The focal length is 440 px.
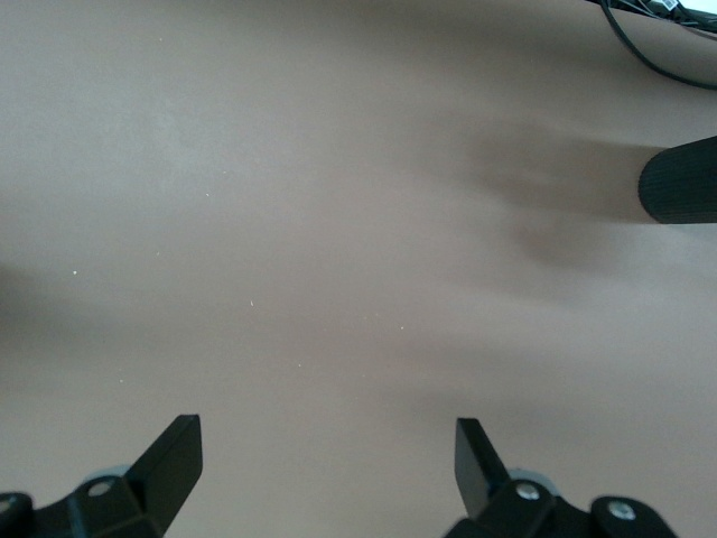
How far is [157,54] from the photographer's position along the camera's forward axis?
0.51 m

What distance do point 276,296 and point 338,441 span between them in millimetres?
207

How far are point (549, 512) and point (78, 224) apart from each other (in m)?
0.59

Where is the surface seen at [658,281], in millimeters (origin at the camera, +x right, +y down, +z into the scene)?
(385, 14, 557)

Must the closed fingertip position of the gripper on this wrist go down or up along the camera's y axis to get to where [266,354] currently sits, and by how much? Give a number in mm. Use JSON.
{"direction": "down", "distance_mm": 47}

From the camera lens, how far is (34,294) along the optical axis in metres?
0.53

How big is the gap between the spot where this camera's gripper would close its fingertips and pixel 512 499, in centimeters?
7.8

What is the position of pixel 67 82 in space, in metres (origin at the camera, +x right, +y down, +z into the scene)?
(-0.348, -0.224, 0.509)

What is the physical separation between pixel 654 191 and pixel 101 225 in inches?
26.29

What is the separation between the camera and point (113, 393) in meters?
0.55

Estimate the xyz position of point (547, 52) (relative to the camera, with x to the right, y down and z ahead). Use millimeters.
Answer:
(227, -266, 523)

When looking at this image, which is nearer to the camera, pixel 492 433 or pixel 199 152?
pixel 199 152

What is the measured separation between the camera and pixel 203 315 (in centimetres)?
54.3

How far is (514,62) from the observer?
0.52 metres

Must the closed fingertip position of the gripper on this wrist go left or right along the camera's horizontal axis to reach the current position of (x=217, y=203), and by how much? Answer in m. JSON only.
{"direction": "left", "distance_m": 0.164}

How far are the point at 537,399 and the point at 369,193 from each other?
34.7cm

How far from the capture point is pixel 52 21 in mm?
502

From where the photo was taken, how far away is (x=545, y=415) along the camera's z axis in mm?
571

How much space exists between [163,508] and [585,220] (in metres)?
0.56

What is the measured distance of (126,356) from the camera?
1.790ft

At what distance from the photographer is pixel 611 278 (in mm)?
554

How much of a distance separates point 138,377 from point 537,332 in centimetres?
51.5

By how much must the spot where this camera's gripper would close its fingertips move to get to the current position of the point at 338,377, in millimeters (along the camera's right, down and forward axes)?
(-18, 77, 393)

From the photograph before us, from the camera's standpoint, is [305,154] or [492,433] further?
[492,433]

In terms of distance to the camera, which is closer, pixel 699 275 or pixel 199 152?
pixel 199 152
